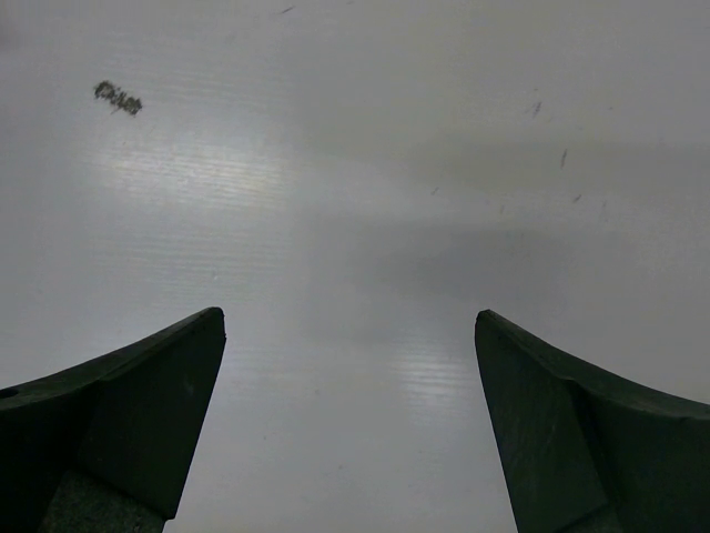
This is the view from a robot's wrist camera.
Input: What's the camera depth reading for the spot at x=407, y=473? (Unit: centimeters) Roughly is fine. Spell it out.
Output: thirty-three centimetres
Input: Is the camera more than 50 centimetres away from the desk @ x=355, y=167?
Output: no
Input: From the desk @ x=355, y=167, how far is the spot at x=407, y=473? (Unit: centimeters) Roughly is fine. Spell it out.
Output: twenty-three centimetres
Input: How much distance lies between the spot at x=460, y=281 and the spot at x=80, y=272, point to point? (Unit: centimeters) Roughly is fine. Spell it out.
Output: twenty-five centimetres
